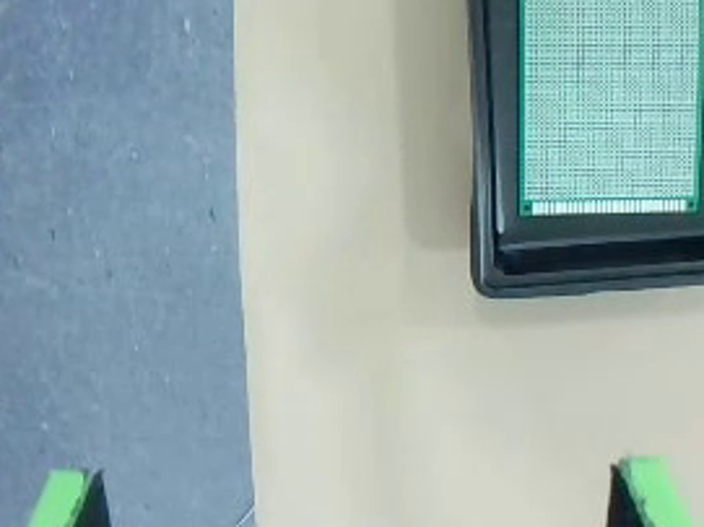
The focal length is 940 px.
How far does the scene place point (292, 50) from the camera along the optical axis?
0.39m

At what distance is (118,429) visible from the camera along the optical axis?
56.53 inches

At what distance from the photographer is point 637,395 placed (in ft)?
1.39

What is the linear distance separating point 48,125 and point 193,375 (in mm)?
430

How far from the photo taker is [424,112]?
390 mm

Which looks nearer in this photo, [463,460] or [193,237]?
[463,460]

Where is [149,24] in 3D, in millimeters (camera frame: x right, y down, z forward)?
(-282, -329, 1247)

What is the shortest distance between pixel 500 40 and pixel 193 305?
1.04 metres

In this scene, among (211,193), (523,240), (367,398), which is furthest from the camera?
(211,193)

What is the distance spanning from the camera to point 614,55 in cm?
37.6

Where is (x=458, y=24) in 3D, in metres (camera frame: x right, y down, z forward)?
(0.044, -0.099, 0.378)

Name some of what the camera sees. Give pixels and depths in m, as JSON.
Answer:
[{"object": "board", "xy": [611, 68], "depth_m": 0.378}]

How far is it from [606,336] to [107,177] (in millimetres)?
1027

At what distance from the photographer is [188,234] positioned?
1.33m

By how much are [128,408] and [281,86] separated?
1.12 metres

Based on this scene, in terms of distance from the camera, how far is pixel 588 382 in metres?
0.42

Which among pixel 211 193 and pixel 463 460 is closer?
pixel 463 460

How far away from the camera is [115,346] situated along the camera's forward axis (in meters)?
1.39
